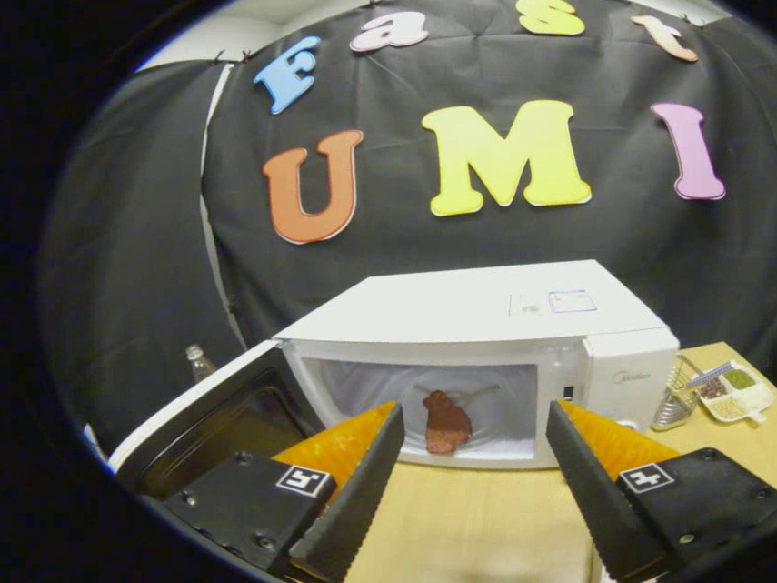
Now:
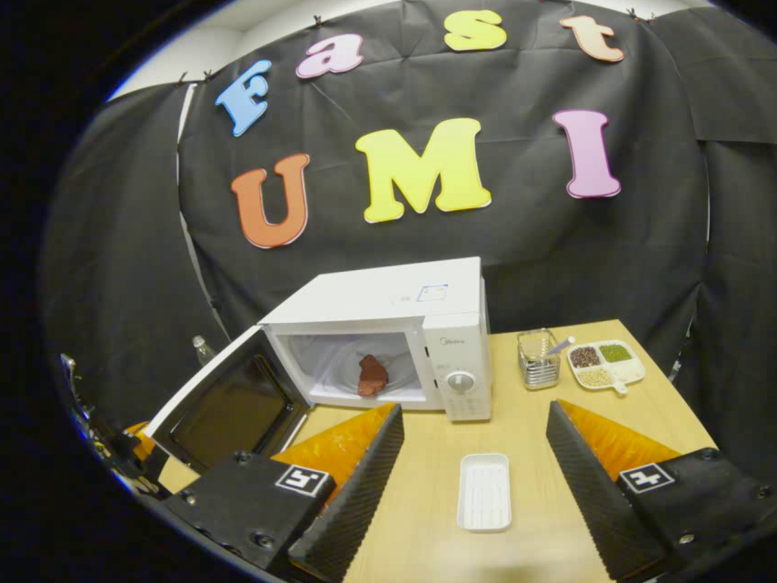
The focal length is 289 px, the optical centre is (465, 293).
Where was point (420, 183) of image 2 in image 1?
[504, 169]
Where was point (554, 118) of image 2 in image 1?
[653, 109]
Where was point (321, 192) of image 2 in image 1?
[374, 175]
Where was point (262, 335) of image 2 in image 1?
[278, 355]
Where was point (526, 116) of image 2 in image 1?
[621, 105]
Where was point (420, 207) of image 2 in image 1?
[504, 199]
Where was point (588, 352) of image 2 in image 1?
[712, 379]
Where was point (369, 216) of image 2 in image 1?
[437, 208]
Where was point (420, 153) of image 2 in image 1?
[503, 134]
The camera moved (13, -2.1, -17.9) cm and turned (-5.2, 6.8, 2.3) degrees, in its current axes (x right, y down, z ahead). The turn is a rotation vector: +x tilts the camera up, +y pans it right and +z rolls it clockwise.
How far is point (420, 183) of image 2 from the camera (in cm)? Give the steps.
Match in image 1: (504, 169)
Lens distortion: too large to triangulate
Depth ~ 74.1 cm
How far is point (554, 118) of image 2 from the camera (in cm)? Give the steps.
Match in image 1: (653, 109)
Lens distortion: too large to triangulate
Depth ~ 63.1 cm
